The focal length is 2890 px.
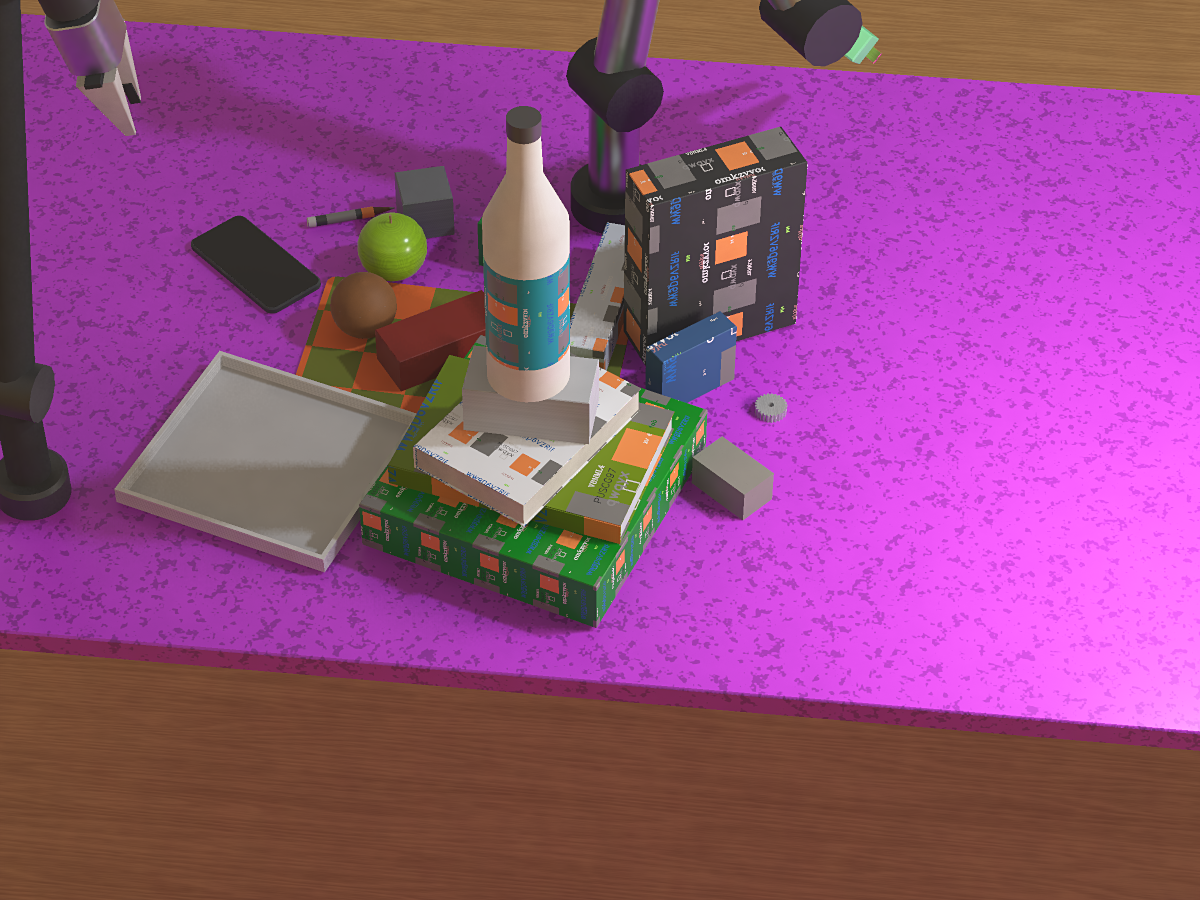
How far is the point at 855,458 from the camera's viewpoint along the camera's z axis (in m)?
2.806

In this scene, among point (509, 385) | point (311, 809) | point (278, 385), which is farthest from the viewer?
point (311, 809)

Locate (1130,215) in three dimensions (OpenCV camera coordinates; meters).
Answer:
(0.560, -0.247, 3.055)

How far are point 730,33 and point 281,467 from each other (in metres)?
1.926

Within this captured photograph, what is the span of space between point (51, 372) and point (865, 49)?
89.2 cm

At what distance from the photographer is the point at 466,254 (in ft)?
9.867

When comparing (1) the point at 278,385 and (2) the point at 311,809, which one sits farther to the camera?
(2) the point at 311,809

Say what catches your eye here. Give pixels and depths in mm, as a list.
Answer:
- marker (345, 216): 3034 mm
- gear (770, 408): 2839 mm

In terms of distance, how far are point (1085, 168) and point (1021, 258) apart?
166 mm

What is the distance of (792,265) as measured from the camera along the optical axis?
9.415 ft

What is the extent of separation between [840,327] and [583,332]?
0.268 metres

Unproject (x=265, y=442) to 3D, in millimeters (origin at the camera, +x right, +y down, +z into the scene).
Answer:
(-325, -7, 2809)

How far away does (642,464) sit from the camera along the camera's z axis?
2683mm

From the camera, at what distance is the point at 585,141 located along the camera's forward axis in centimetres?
313.5

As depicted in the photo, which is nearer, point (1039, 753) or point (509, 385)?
point (509, 385)

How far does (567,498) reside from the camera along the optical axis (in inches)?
104.42

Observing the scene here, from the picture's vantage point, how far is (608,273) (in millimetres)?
2928

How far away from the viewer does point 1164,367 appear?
2.895 metres
